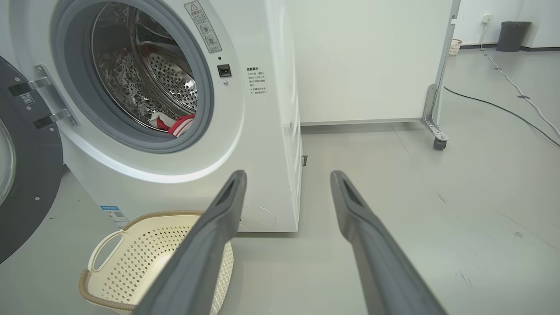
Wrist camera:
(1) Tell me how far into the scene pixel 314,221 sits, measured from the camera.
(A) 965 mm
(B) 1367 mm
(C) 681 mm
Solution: (C)
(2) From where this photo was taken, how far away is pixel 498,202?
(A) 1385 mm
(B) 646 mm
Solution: (B)
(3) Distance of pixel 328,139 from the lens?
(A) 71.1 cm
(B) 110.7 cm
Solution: (B)
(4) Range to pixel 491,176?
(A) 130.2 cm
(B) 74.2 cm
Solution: (B)
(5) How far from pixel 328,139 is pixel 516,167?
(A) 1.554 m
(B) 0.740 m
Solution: (B)
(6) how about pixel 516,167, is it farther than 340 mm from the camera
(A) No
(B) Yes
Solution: (B)
